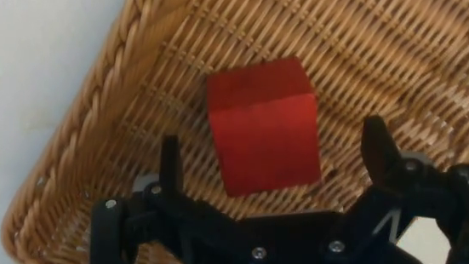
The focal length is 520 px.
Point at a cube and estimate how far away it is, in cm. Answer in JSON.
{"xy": [262, 124], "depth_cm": 23.8}
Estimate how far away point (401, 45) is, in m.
0.273
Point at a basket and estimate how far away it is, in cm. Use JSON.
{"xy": [79, 148], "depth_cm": 25.5}
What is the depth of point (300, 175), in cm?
25.5
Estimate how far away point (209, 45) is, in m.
0.273
